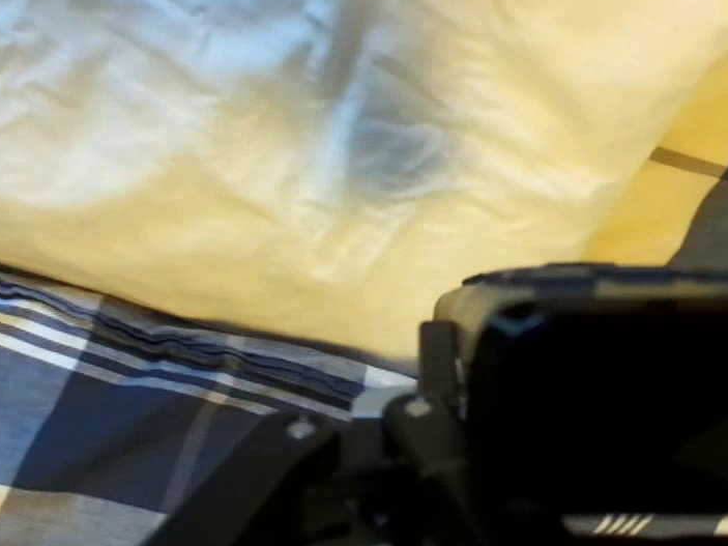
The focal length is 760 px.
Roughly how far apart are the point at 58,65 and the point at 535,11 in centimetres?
19.5

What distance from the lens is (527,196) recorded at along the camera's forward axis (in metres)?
0.379

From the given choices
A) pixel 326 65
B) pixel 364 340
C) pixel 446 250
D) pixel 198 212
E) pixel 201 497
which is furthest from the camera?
pixel 364 340

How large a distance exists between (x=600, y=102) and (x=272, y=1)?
15.5 cm

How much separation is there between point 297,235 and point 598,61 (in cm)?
16.0

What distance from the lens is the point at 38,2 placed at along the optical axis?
0.301 meters

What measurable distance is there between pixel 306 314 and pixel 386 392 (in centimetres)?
6.2

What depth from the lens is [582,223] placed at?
0.405m

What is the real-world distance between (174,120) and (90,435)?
0.161 m

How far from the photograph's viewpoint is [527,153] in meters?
0.363

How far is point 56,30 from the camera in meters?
0.306

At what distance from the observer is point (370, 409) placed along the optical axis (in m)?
0.405

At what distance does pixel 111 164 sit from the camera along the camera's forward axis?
336 millimetres

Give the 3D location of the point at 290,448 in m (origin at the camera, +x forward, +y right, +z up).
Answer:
(0.112, -0.011, -0.026)

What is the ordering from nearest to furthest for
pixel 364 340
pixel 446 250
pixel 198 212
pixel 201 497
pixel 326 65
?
pixel 201 497 < pixel 326 65 < pixel 198 212 < pixel 446 250 < pixel 364 340

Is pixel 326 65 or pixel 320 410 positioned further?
pixel 320 410

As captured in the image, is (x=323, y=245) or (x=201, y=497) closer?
(x=201, y=497)

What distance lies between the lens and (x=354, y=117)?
33.8 cm

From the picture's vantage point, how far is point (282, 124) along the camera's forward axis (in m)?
0.335

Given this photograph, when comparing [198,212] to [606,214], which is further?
[606,214]

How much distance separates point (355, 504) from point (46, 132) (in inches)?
10.41

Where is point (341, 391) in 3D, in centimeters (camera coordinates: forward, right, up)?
(41.4, -1.2, -6.4)

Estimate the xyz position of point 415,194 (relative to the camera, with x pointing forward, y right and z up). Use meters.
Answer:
(0.365, 0.025, 0.038)
